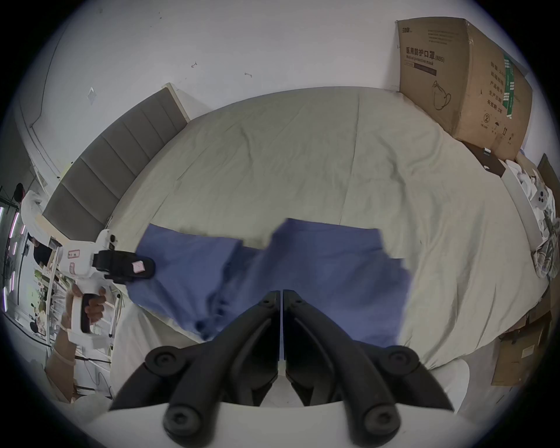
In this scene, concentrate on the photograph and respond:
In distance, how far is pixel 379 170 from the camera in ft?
0.939

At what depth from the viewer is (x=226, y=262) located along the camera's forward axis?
25.4 cm

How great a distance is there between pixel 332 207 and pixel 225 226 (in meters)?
0.193

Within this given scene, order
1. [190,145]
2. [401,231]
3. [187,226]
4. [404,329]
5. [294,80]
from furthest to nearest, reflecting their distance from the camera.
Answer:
[294,80] > [190,145] > [187,226] > [401,231] > [404,329]

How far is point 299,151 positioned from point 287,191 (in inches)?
5.29

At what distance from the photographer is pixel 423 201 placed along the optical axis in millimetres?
226

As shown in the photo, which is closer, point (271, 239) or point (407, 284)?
point (407, 284)

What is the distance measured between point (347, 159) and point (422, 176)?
172 mm

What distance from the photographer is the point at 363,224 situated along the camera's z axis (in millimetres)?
235

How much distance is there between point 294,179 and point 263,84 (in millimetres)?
912

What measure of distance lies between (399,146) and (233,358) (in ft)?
1.571

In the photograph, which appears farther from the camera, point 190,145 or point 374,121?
point 190,145

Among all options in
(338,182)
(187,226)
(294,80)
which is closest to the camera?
(338,182)

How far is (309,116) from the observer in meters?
0.484

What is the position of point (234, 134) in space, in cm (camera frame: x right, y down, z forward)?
(-16.5, -32.5, 52.9)

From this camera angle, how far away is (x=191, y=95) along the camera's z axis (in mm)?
845

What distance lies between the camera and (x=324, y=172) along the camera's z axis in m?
0.313

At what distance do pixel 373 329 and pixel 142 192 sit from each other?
79.4 cm

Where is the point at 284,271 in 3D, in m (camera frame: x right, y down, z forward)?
(0.006, 0.063, 0.216)

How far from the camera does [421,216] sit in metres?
0.213

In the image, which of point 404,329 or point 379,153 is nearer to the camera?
point 404,329

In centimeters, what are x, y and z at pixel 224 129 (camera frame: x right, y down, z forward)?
(-23.1, -39.6, 59.3)

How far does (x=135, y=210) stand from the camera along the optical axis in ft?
1.475
